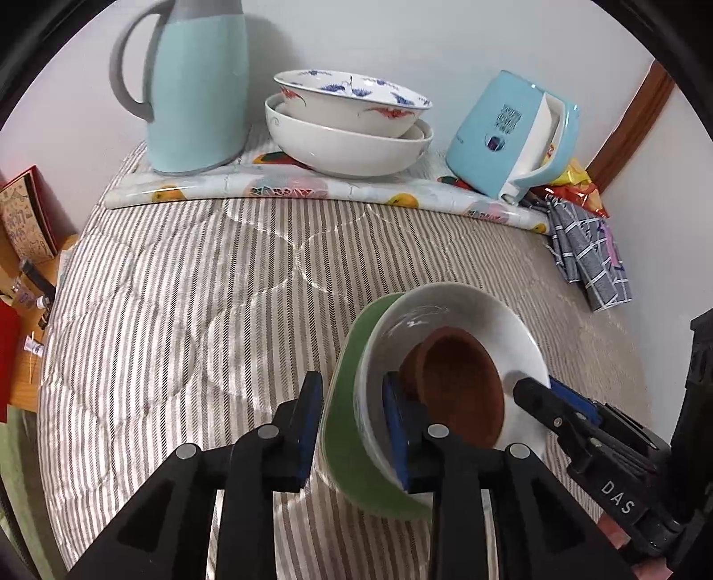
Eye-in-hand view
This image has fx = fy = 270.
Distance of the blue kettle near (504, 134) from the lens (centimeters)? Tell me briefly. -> Seen from the camera, the blue kettle near (504, 134) lies at a depth of 27.0 cm.
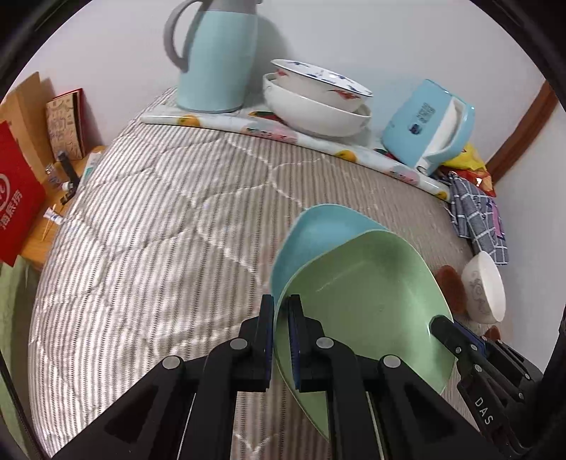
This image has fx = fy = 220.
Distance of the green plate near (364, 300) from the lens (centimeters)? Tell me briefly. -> Seen from the camera, the green plate near (364, 300) lies at a depth of 15.3 cm.
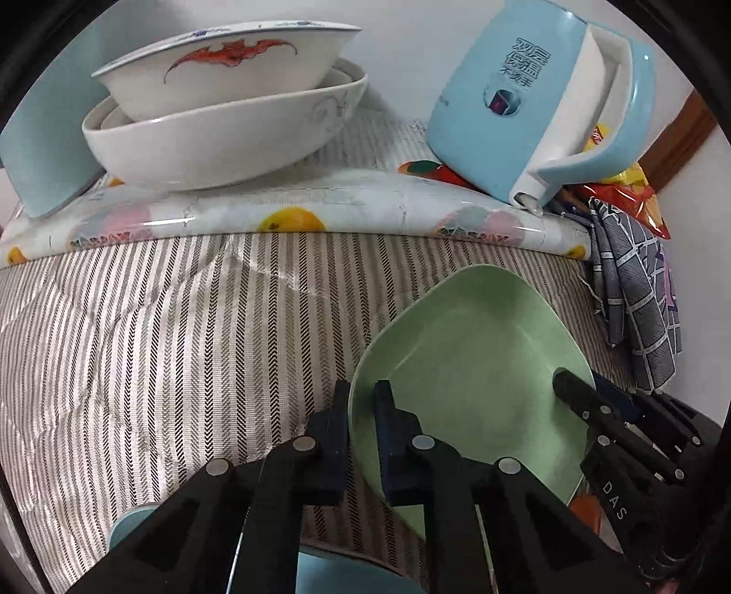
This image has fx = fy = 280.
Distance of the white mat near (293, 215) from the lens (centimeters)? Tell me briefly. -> Seen from the camera, the white mat near (293, 215) lies at a depth of 14.1 cm.
